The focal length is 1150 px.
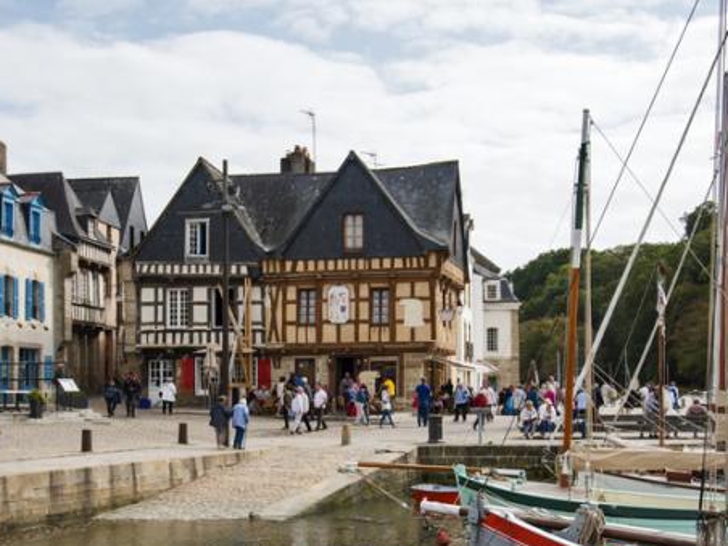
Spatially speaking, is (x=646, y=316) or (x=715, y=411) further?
(x=646, y=316)

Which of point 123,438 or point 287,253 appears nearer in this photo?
point 123,438

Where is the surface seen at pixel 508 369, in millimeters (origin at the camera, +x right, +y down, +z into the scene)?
(8174, 5501, 65492)

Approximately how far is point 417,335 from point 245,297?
20.6 ft

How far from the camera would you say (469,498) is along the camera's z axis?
702 inches

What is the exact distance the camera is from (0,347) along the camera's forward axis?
3526 centimetres

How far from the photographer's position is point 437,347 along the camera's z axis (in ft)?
128

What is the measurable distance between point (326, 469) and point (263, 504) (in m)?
3.33

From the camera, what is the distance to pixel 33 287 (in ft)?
124

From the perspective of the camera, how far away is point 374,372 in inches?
1551

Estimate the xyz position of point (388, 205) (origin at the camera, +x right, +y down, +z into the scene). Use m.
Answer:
(0.85, -2.33, 39.89)

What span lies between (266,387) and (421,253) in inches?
284

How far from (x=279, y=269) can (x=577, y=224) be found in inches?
882

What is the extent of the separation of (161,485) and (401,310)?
19078mm

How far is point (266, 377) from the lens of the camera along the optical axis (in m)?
40.4

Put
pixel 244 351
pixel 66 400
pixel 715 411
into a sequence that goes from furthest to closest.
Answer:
pixel 244 351, pixel 66 400, pixel 715 411

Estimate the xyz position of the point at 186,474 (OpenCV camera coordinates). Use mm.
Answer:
(-3410, 3858, 21727)

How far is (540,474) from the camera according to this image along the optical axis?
27.9 metres

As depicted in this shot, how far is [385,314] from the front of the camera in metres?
39.3

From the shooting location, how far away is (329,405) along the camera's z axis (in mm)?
39546

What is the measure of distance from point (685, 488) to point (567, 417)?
3351 mm

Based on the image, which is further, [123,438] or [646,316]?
[646,316]

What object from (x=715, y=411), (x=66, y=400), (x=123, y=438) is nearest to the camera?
(x=715, y=411)
